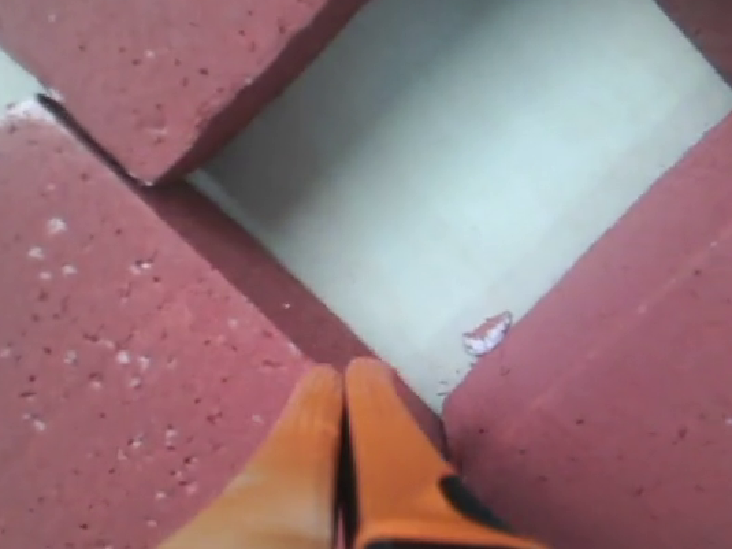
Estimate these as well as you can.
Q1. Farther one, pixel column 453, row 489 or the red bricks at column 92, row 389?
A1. red bricks at column 92, row 389

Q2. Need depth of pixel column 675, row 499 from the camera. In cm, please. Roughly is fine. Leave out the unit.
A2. 16

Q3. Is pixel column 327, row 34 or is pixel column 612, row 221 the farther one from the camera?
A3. pixel column 612, row 221

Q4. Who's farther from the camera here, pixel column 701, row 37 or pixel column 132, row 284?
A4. pixel column 701, row 37

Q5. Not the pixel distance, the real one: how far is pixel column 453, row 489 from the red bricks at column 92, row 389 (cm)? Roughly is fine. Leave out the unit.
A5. 10

